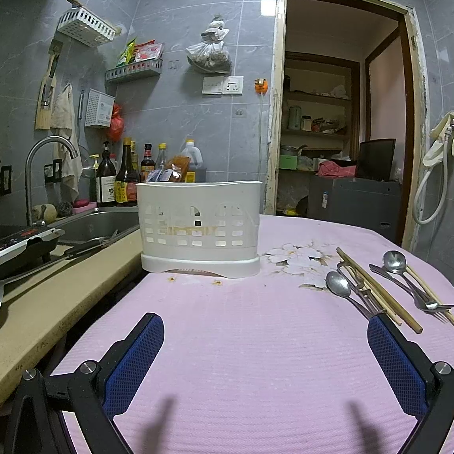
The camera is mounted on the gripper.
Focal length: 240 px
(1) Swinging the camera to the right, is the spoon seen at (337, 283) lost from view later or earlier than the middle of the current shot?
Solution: Later
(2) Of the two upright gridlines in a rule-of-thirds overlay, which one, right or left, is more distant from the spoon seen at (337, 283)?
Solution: Left
